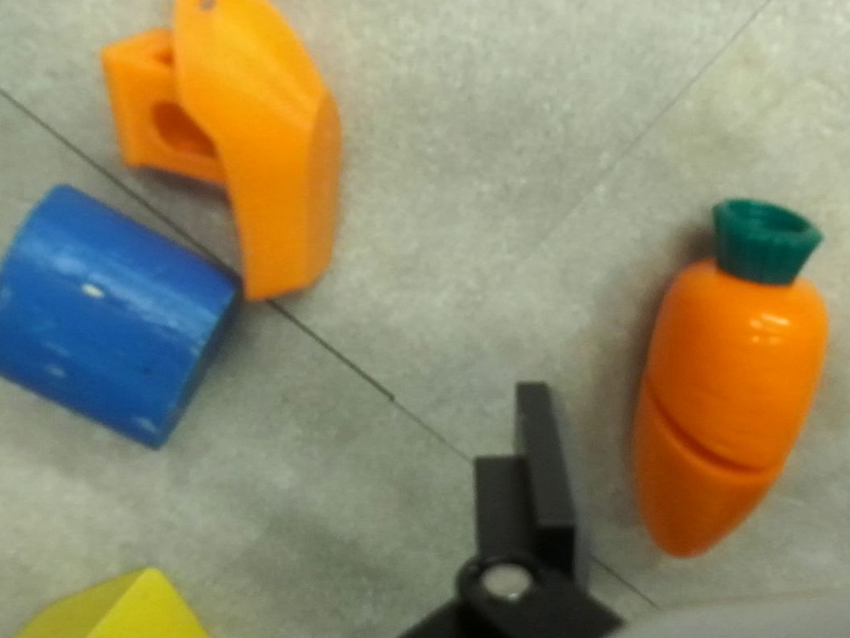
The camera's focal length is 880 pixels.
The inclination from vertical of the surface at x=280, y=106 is 60 deg.
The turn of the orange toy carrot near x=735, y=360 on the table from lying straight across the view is 82 deg.
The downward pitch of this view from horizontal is 67 deg.
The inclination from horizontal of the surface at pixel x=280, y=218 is 26 deg.
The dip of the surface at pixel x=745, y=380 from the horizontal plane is 13 deg.
